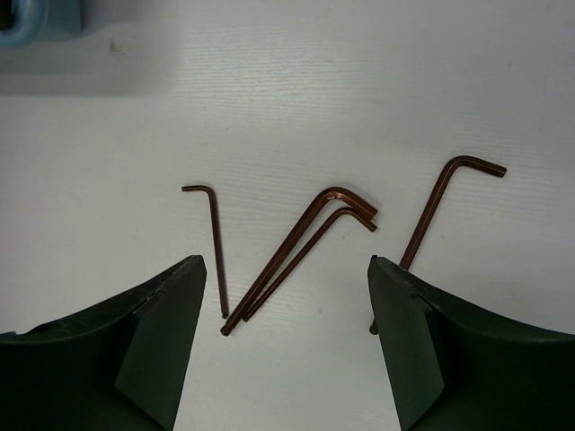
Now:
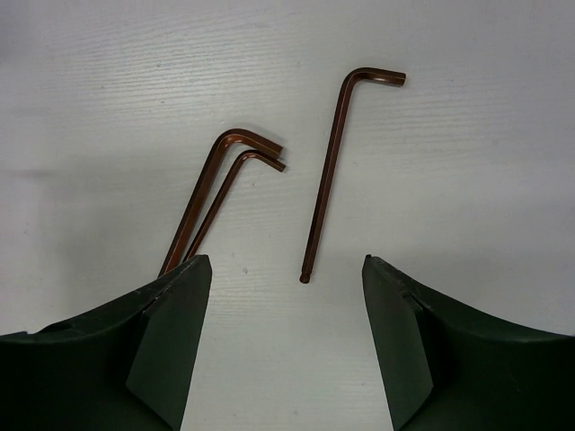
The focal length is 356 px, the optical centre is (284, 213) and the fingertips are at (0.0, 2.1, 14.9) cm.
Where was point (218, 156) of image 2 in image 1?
[318, 208]
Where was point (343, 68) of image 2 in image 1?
[448, 152]
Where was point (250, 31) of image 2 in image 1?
[368, 105]
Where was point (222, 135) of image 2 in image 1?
[325, 190]
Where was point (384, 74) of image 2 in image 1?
[485, 164]
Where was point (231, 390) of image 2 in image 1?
[283, 412]
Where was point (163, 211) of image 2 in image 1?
[258, 244]
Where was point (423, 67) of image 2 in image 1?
[524, 165]
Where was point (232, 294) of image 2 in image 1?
[303, 329]
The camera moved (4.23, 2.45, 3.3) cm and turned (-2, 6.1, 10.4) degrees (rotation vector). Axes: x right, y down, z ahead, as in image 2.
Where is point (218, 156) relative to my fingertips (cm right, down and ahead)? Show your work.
Same point in image 1: (318, 208)
Lens distortion: small
Corrected for the turn = (318, 208) rotated by (2, -6.1, -10.4) degrees = (278, 193)
Parallax in x = 278 − 218 = 60 px
Pixels from centre = 278 − 284 = -6 px
Depth = (focal length × move right − pixels from centre × move ahead) / parallax = (356 × 4.23 − (-6) × 3.3) / 60 = (1505.88 − (-19.8)) / 60 = 1525.68 / 60 = 25.4 cm
Right of the camera = (x − centre x) × depth / focal length = (218 − 284) × 25.4 / 356 = -4.7 cm
Down from the camera = (y − centre y) × depth / focal length = (156 − 213) × 25.4 / 356 = -4.1 cm
Offset = (right, down, depth) − fingertips = (-4.7, -4.1, 25.4) − (0.0, 2.1, 14.9) = (-4.7, -6.2, 10.5) cm
Would the fingertips close on that exact spot? no
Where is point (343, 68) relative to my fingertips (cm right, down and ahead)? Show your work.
Same point in image 1: (448, 152)
Lens distortion: small
Corrected for the turn = (448, 152) rotated by (2, -6.1, -10.4) degrees = (391, 117)
Parallax in y = 117 − 68 = 49 px
Pixels from centre = 117 − 213 = -96 px
Depth = (focal length × move down − pixels from centre × move ahead) / parallax = (356 × 2.45 − (-96) × 3.3) / 49 = (872.2 − (-316.8)) / 49 = 1189 / 49 = 24.3 cm
Right of the camera = (x − centre x) × depth / focal length = (343 − 284) × 24.3 / 356 = 4.0 cm
Down from the camera = (y − centre y) × depth / focal length = (68 − 213) × 24.3 / 356 = -9.9 cm
Offset = (right, down, depth) − fingertips = (4.0, -9.9, 24.3) − (0.0, 2.1, 14.9) = (4.0, -12.0, 9.4) cm
Would the fingertips close on that exact spot? no
